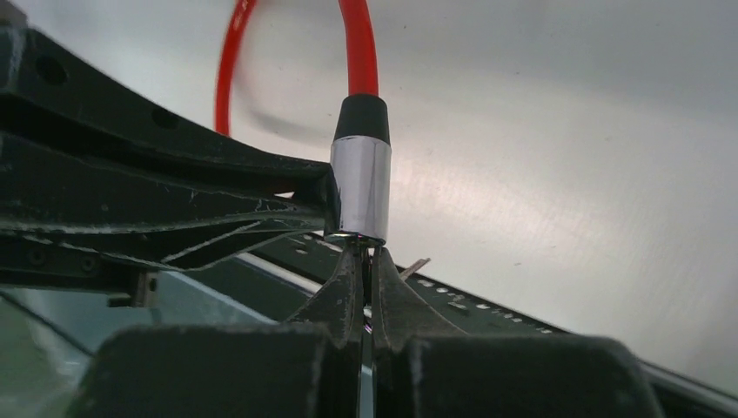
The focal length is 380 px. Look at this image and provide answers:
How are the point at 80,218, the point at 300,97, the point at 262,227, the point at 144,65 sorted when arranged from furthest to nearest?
the point at 144,65
the point at 300,97
the point at 262,227
the point at 80,218

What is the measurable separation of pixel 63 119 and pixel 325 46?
207mm

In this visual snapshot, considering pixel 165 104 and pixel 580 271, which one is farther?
pixel 165 104

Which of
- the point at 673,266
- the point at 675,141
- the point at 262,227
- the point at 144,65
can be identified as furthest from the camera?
the point at 144,65

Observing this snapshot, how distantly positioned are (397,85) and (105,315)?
23.28 inches

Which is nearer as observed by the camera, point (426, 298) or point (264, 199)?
point (264, 199)

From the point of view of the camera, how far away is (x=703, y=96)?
0.196 m

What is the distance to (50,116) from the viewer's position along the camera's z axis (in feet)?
0.320

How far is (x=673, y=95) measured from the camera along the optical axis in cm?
20.1

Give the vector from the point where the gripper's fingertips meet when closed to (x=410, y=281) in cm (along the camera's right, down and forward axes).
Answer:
(3.4, 4.4, 16.6)

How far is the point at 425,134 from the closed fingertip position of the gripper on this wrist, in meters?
0.143

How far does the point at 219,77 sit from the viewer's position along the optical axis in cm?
30.4

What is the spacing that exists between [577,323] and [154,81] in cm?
42.6

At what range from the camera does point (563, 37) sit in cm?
21.3

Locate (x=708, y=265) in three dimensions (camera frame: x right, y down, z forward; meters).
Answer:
(0.201, 0.033, 0.221)

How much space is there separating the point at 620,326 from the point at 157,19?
0.450m

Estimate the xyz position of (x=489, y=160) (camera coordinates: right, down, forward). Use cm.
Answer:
(8.0, -3.3, 25.5)

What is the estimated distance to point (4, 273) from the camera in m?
0.108

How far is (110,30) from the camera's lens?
0.365 metres

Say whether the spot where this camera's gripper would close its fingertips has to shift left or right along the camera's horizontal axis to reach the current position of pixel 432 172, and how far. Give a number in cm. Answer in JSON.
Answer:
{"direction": "right", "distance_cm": 4.5}

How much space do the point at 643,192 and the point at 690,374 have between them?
0.432 ft

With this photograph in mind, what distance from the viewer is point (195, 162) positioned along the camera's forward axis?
0.429 ft

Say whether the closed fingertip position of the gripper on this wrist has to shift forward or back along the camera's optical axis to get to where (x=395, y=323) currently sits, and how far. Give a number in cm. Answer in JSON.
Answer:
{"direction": "back", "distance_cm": 7.4}

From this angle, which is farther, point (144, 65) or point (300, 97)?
point (144, 65)

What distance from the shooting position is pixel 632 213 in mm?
229

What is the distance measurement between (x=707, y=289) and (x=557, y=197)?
0.335 ft

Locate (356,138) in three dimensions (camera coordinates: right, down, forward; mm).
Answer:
(-6, -27, 144)
